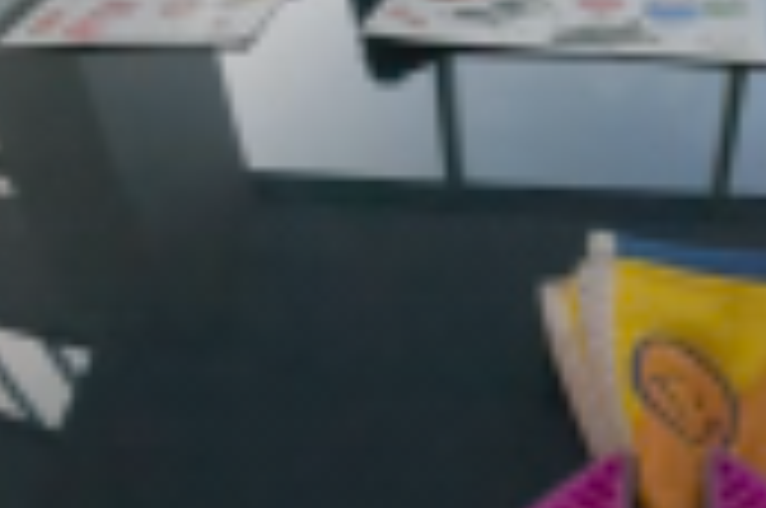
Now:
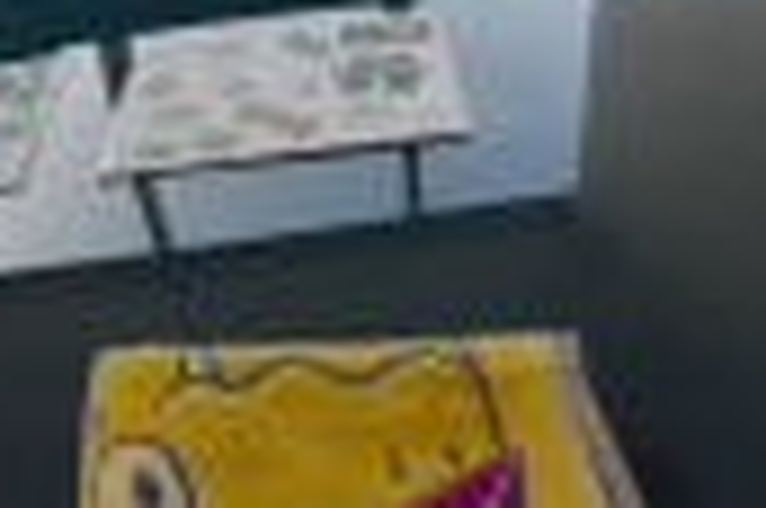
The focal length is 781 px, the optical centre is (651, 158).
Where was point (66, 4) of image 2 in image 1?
out of view
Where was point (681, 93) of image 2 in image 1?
out of view
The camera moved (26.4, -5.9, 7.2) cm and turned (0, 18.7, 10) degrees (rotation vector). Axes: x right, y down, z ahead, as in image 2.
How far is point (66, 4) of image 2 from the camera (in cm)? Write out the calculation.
Same point in image 1: out of view, so can't triangulate
Depth by eye ≈ 65.3 cm
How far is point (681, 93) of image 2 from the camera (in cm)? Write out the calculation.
Same point in image 1: out of view, so can't triangulate
Depth by eye ≈ 46.0 cm
